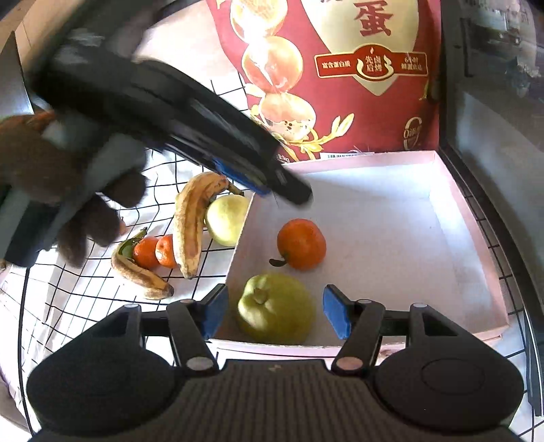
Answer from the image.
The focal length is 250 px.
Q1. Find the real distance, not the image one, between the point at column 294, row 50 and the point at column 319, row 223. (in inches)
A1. ~7.7 inches

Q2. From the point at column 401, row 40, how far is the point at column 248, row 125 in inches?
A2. 7.9 inches or so.

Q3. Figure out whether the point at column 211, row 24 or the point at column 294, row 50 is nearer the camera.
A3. The point at column 294, row 50.

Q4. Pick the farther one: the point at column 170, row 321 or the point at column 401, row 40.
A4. The point at column 401, row 40 is more distant.

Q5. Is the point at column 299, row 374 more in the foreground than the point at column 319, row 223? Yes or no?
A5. yes

